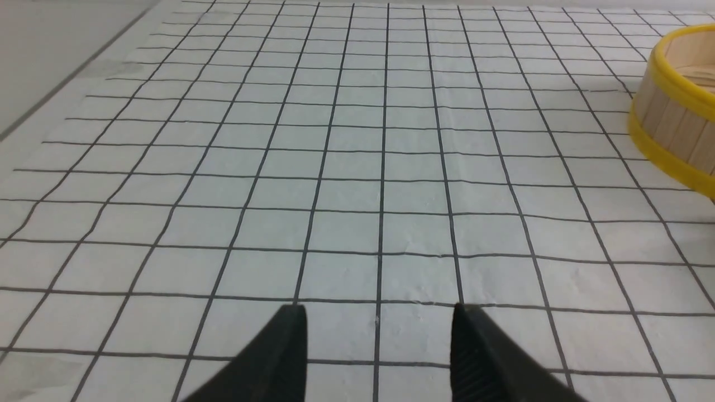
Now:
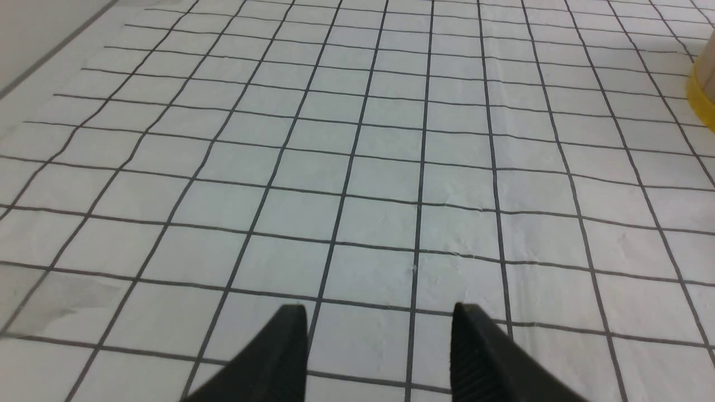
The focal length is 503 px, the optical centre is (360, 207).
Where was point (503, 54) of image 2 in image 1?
[454, 103]
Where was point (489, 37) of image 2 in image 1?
[441, 87]
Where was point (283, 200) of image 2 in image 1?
[245, 261]
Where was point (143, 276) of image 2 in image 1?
[105, 349]
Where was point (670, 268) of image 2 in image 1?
[622, 300]
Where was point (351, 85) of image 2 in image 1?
[310, 141]
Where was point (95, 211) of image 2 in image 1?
[55, 286]
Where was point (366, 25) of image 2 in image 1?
[324, 82]
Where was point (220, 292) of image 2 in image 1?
[182, 361]
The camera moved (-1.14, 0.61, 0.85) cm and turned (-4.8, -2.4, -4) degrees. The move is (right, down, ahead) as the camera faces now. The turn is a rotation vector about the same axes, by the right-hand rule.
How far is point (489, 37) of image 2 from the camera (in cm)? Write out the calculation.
Match in image 1: (441, 87)
Lens distortion: small
Corrected for the turn = (441, 87) rotated by (4.8, 2.4, 4) degrees = (475, 47)
Shift in x = 475 - 489 = -14 px
Pixels from centre = 475 - 360 = 115 px
Depth = (focal length * move right - pixels from centre * move ahead) / shift = (503 * (-1.14) - 115 * 0.85) / (-14) = (-573.42 - 97.75) / (-14) = -671.17 / (-14) = 47.9 cm
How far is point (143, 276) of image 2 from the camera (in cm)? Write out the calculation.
Match in image 1: (105, 349)
Lens distortion: small
Corrected for the turn = (105, 349) rotated by (4.8, 2.4, 4) degrees = (128, 286)
Shift in x = 128 - 143 = -15 px
Pixels from centre = 128 - 360 = -232 px
Depth = (focal length * move right - pixels from centre * move ahead) / shift = (503 * (-1.14) - (-232) * 0.85) / (-15) = (-573.42 - (-197.2)) / (-15) = -376.22 / (-15) = 25.1 cm
